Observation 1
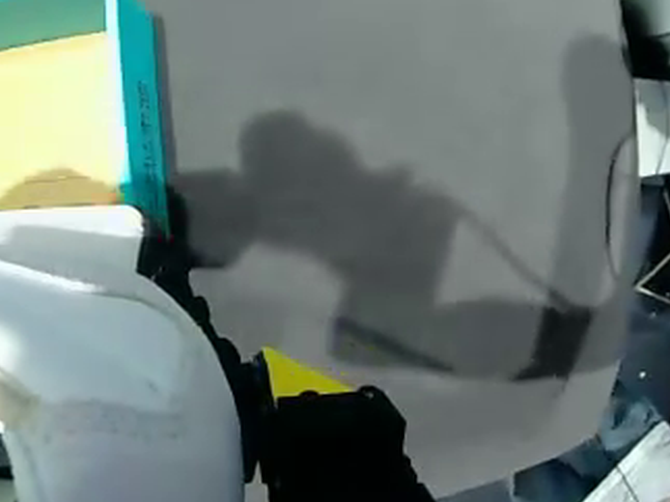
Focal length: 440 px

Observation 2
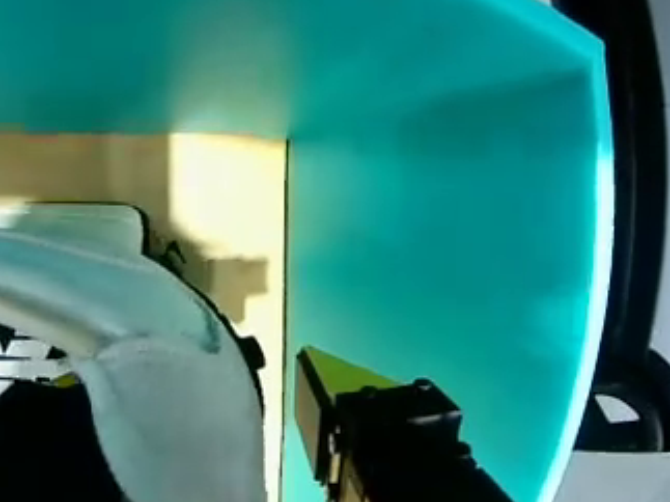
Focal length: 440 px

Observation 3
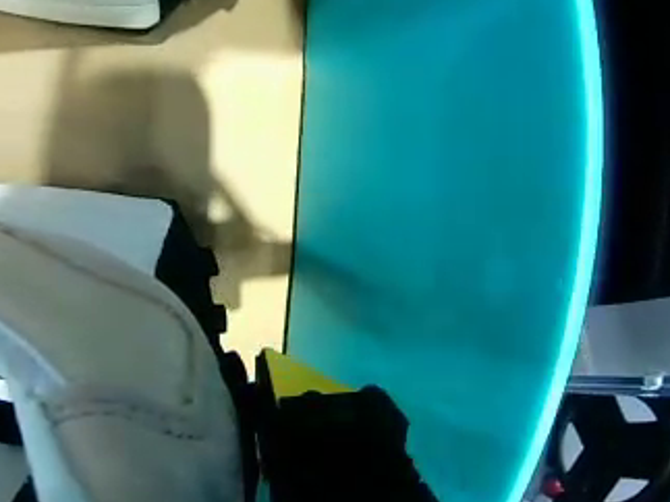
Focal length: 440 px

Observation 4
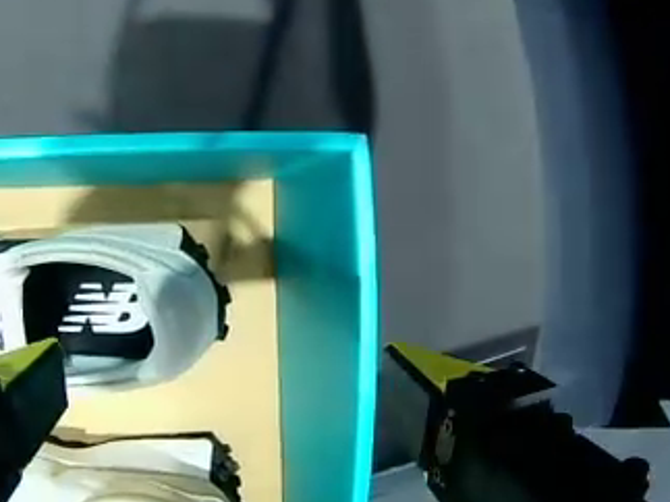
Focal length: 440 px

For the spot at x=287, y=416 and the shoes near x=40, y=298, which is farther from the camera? The more distant is the spot at x=287, y=416.
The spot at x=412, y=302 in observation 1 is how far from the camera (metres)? That's 0.468 meters.
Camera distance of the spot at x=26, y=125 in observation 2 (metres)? Roughly 0.116 meters from the viewpoint.
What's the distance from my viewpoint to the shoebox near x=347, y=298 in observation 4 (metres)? 0.193 meters, roughly.
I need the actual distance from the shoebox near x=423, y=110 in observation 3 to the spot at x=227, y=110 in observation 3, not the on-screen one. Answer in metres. My estimate is 0.090 meters.
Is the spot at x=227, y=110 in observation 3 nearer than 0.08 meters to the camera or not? No
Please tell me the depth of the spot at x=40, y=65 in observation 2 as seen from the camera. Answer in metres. Maybe 0.064 meters.
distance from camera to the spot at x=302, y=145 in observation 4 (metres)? Close to 0.163 meters.
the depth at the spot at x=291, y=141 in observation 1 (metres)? Close to 0.402 meters.
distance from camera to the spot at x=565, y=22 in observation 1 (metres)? Roughly 0.441 meters.
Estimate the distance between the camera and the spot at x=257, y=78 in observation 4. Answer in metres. About 0.293 meters from the camera.
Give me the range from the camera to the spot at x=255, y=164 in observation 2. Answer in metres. I'd say 0.178 meters.
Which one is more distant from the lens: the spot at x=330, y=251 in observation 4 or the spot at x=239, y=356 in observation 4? It's the spot at x=239, y=356 in observation 4.
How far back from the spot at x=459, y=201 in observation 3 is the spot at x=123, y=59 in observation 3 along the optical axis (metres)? The gap is 0.041 meters.
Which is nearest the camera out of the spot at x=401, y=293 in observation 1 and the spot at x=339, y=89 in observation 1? Going with the spot at x=339, y=89 in observation 1.
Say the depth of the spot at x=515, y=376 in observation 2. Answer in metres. 0.097 meters, roughly.
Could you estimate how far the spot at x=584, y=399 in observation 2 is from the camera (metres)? 0.085 meters, roughly.
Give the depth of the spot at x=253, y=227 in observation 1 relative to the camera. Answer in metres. The depth is 0.413 meters.
